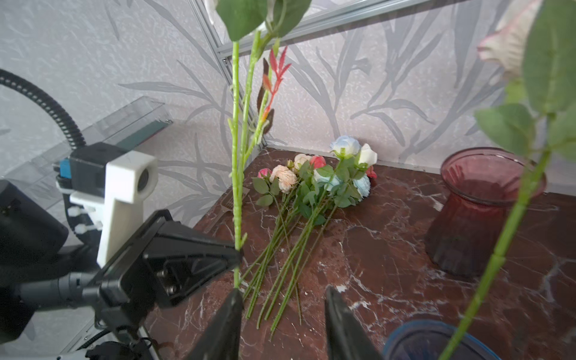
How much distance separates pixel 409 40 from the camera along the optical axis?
42.9cm

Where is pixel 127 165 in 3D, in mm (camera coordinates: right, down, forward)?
(-111, -11, 148)

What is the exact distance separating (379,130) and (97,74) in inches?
31.00

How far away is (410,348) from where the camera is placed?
0.633 feet

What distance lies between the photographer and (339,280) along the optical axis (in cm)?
44.9

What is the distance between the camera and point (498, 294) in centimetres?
34.7

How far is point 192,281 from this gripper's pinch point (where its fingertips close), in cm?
13.9

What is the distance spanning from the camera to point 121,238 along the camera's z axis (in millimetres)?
173

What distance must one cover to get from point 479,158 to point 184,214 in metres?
0.836

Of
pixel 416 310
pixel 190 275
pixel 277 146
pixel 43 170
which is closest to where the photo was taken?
pixel 190 275

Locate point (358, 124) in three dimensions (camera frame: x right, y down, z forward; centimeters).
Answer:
(24.2, -16.6, 63.2)

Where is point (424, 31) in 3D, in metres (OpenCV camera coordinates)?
(0.289, -0.281, 0.405)

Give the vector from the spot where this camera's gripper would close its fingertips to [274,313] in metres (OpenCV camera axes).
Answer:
(-0.013, 0.225, 0.357)

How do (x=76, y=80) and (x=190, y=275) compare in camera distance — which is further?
(x=76, y=80)

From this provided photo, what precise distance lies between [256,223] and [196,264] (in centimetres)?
44.9

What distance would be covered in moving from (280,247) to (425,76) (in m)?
0.517

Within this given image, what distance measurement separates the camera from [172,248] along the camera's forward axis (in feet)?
0.583

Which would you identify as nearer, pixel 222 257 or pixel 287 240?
pixel 222 257

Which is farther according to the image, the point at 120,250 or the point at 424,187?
the point at 424,187

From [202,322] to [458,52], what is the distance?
0.781 meters

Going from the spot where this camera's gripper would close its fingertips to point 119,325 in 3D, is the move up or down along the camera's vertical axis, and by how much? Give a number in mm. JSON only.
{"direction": "down", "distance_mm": 55}

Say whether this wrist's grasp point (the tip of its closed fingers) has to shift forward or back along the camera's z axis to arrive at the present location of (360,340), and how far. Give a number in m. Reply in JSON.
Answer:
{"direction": "back", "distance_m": 0.032}

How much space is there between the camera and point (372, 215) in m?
0.525

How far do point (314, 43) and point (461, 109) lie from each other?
383 mm

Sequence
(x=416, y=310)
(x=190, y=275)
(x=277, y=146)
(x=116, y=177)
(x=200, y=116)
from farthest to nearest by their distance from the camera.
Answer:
(x=277, y=146) > (x=200, y=116) > (x=416, y=310) > (x=190, y=275) > (x=116, y=177)

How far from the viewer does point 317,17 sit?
0.468 m

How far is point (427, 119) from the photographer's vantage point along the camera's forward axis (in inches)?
20.06
